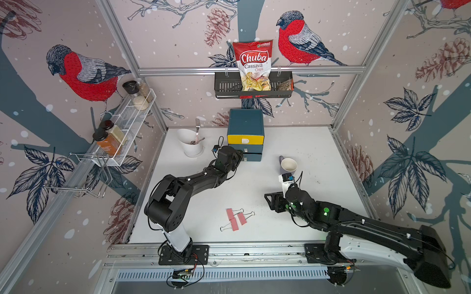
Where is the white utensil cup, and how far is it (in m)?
(195, 148), 1.001 m
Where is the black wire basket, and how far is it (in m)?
(283, 88), 0.908 m
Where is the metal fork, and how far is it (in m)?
(198, 122), 1.043 m
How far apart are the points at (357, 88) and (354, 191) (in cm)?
57.5
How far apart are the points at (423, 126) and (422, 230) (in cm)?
43.5
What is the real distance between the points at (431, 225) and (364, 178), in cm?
35.5
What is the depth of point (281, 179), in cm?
70.2
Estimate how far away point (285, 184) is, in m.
0.695
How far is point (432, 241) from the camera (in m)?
0.451
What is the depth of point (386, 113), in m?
0.812
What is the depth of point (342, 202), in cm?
88.7
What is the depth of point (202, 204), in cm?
91.9
